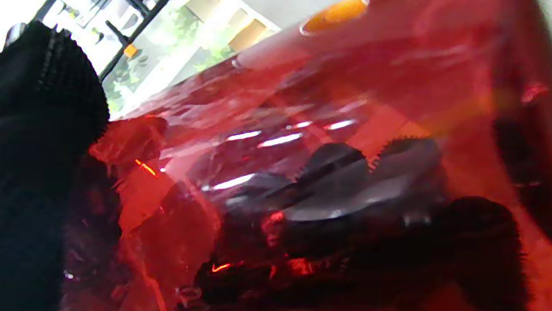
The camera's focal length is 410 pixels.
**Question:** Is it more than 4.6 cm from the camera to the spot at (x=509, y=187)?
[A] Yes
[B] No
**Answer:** [A] Yes

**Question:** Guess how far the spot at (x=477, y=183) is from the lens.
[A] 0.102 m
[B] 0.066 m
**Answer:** [B] 0.066 m

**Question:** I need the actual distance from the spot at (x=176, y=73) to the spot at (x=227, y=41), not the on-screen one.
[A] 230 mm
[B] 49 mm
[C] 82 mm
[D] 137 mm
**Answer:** [D] 137 mm

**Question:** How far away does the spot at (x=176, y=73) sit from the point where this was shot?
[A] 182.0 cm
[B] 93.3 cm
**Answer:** [B] 93.3 cm

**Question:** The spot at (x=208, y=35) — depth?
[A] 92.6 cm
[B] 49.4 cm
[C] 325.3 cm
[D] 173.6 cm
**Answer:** [A] 92.6 cm

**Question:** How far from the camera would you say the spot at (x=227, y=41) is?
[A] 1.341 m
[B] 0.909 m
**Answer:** [B] 0.909 m

